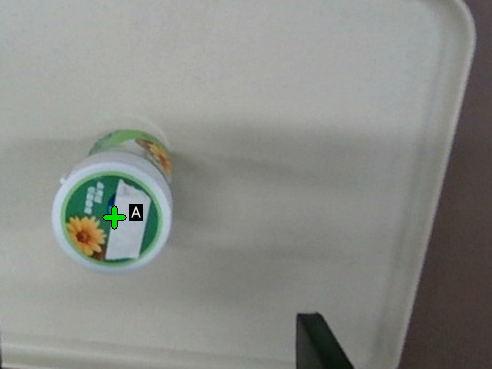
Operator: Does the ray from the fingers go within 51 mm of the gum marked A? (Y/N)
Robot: Y.
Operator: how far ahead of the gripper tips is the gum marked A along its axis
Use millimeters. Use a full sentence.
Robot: Along the gripper's pointing direction, the gum marked A lies ahead of the fingertips by 72 mm.
